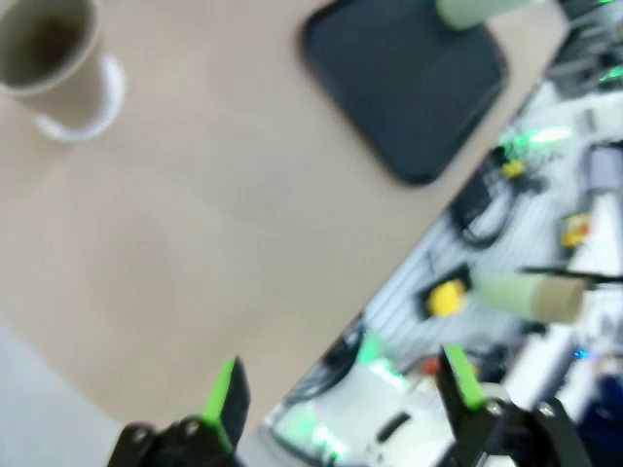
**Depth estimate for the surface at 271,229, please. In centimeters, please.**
38.0 cm

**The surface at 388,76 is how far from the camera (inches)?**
16.4 in

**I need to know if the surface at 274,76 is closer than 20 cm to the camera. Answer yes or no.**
no

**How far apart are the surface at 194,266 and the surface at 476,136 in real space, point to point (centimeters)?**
43.9 cm

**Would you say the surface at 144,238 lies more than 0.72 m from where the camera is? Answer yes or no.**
no

